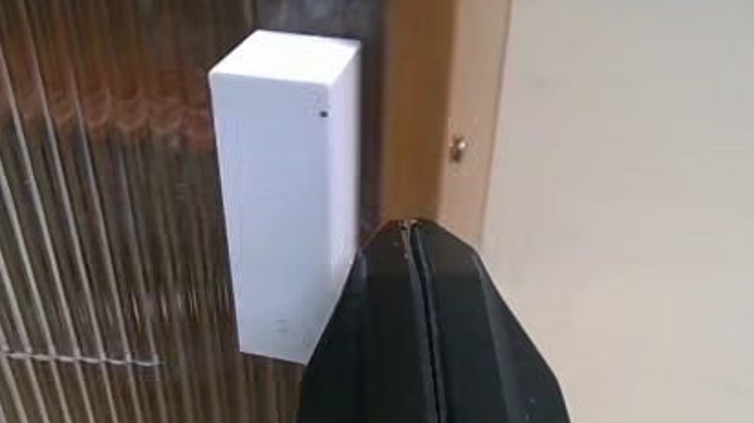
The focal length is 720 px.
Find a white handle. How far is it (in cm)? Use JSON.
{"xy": [288, 196], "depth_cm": 9.9}
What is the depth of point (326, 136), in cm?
9.3
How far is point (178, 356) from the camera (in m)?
0.145
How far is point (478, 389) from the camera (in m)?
0.070
